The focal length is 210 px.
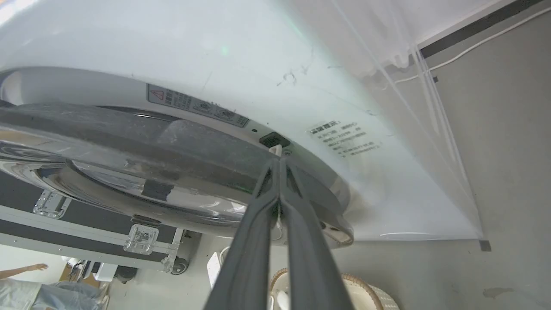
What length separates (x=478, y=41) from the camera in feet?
1.834

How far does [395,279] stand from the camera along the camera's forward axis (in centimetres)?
47.8

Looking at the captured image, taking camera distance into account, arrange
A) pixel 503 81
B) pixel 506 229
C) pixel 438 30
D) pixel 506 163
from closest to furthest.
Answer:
pixel 506 229
pixel 506 163
pixel 503 81
pixel 438 30

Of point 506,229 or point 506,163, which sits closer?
point 506,229

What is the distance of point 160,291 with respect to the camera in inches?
52.53

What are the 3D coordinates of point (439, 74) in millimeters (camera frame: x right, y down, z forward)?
(490, -232, 611)

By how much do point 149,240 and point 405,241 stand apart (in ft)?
3.239

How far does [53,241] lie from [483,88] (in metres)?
1.402

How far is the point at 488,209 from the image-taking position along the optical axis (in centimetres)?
41.3

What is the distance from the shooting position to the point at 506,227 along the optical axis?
38.2 centimetres

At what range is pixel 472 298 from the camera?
14.77 inches

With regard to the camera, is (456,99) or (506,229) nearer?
(506,229)

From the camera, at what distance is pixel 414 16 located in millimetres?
540

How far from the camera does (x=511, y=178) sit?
40.7 centimetres

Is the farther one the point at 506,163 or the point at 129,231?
the point at 129,231

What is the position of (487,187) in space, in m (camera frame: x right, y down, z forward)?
(0.452, 0.075, 0.429)

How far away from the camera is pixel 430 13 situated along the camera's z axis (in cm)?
52.8

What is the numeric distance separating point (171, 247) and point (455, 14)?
134.0 cm

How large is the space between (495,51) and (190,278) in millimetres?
1551

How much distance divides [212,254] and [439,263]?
97.8cm

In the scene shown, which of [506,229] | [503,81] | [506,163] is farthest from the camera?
[503,81]

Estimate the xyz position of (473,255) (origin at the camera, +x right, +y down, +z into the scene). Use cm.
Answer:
(39.8, 20.6, 40.2)

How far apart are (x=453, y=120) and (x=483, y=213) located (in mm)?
242
